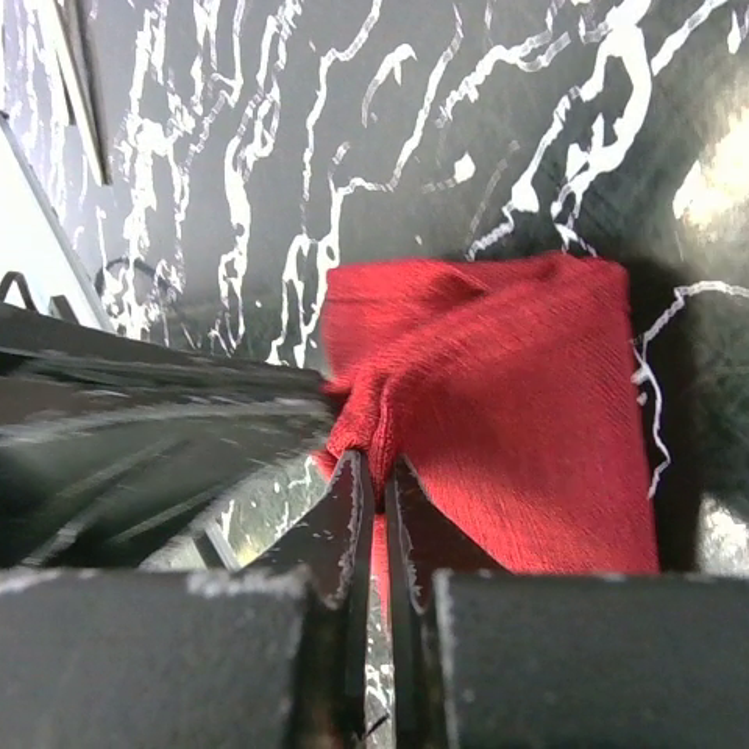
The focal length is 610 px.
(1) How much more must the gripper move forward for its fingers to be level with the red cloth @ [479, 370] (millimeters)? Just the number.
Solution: 5
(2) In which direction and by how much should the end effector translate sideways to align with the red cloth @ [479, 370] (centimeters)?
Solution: 2.2 to the right
